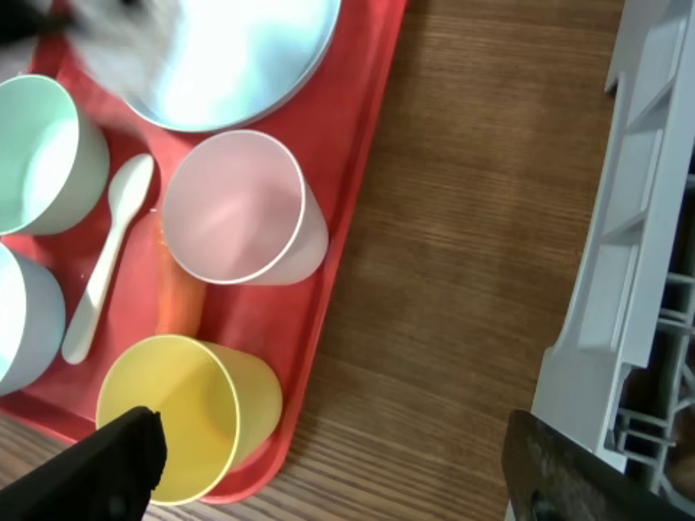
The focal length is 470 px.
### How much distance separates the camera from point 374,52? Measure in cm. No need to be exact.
31

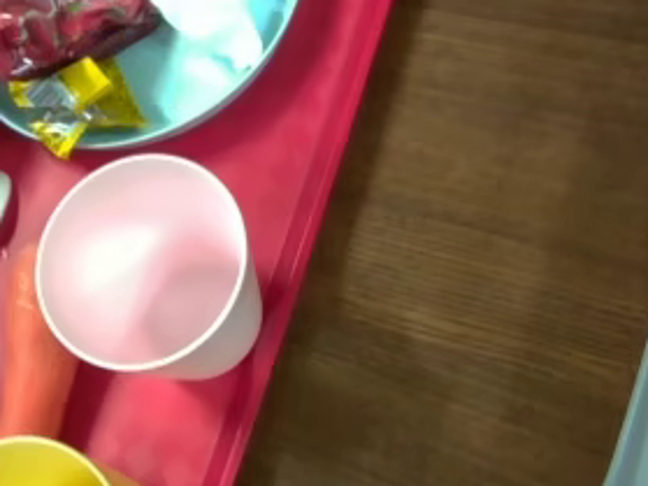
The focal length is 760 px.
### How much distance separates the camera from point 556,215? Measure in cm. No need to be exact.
33

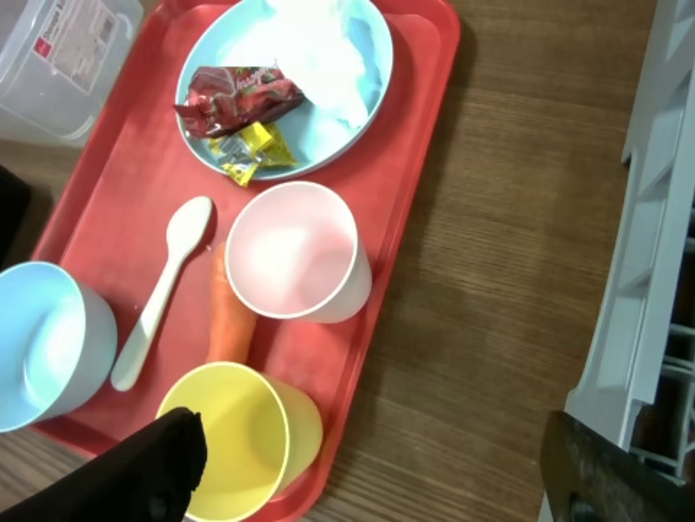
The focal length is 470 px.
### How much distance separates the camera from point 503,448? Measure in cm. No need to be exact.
27

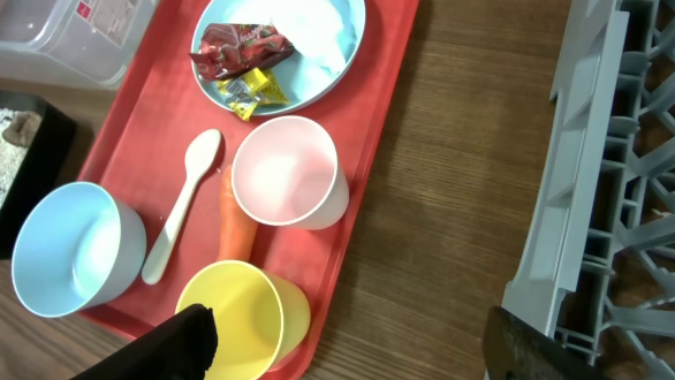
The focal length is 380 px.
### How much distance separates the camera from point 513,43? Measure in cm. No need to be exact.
32

